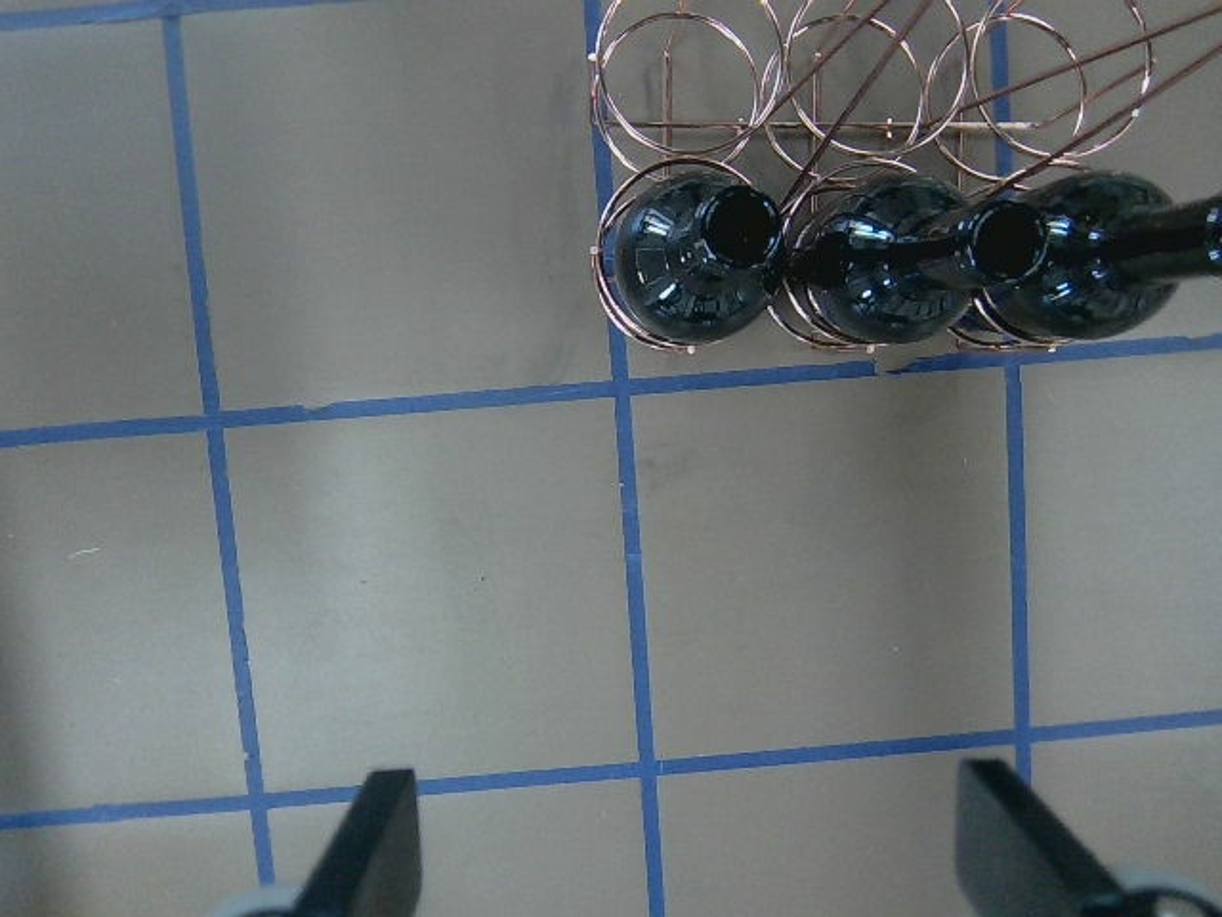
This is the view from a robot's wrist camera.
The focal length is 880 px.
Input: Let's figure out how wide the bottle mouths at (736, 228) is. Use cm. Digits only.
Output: 2.6
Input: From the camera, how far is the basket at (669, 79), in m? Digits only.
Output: 0.511
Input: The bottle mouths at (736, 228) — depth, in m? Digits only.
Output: 0.328
